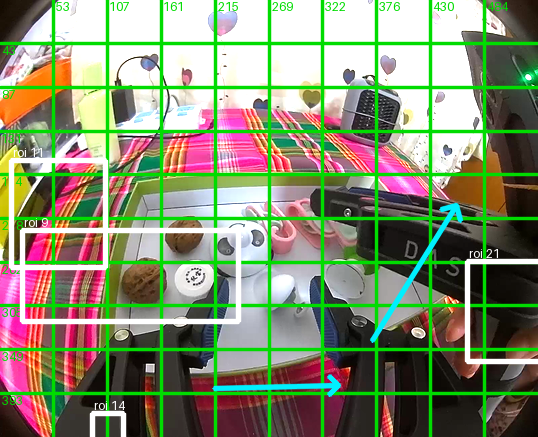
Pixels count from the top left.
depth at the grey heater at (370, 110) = 30.1 cm
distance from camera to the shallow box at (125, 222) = 12.3 cm
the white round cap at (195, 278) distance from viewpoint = 11.9 cm
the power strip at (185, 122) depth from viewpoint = 28.8 cm
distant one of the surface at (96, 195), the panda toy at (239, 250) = The surface at (96, 195)
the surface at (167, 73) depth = 33.0 cm
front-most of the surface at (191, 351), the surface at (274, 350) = The surface at (191, 351)
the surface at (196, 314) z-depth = 8.1 cm
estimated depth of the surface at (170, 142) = 26.6 cm
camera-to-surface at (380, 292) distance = 14.9 cm
